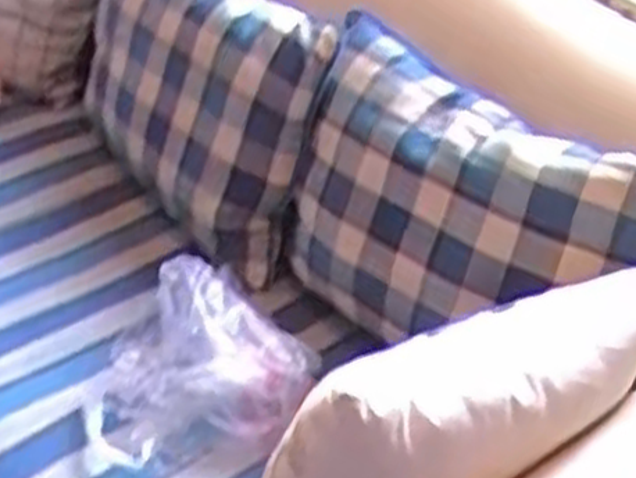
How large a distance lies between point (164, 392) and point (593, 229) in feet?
1.573

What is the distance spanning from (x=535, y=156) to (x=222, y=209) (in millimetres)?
447

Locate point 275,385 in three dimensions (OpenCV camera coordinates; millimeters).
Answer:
(-44, 154, 1142)

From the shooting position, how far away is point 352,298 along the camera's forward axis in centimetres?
125.5

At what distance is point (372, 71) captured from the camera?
120.4 centimetres

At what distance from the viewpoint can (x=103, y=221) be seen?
1468 mm

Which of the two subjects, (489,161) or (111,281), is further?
(111,281)

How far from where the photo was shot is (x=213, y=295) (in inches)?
46.81

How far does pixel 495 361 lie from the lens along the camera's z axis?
855 millimetres

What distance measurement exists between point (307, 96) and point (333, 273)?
0.671ft

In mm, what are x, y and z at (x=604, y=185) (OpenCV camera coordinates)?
(271, -51, 1018)

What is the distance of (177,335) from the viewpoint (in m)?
1.210

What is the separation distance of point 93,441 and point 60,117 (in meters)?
0.618

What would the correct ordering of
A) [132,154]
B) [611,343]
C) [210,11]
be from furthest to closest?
[132,154] > [210,11] > [611,343]

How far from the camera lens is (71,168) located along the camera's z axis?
1.553 m

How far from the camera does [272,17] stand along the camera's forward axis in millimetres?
1264

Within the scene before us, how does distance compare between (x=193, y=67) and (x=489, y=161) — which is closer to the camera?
(x=489, y=161)

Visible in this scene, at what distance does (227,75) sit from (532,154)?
1.371 ft

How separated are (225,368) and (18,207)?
1.744 ft

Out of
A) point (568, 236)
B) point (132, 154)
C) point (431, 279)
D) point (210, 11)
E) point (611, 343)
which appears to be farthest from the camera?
point (132, 154)

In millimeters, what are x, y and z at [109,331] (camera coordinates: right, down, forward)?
(-245, 109, 1295)

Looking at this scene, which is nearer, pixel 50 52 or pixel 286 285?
pixel 286 285

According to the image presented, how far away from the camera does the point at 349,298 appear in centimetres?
125.7
